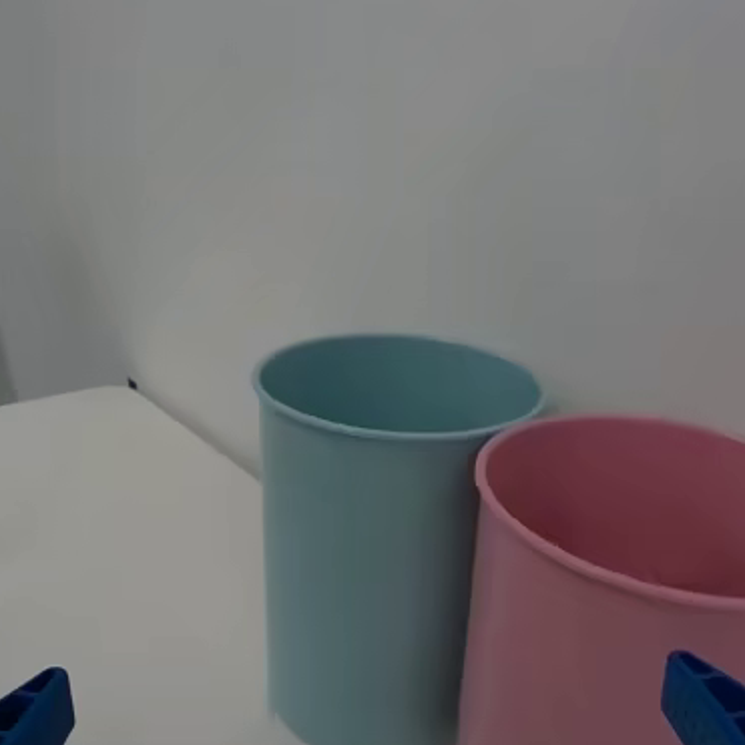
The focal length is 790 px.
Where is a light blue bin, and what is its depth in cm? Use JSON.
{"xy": [370, 497], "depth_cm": 39.2}
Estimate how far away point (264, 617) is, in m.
0.60
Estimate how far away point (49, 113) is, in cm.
103.4
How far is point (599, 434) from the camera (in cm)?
41.1
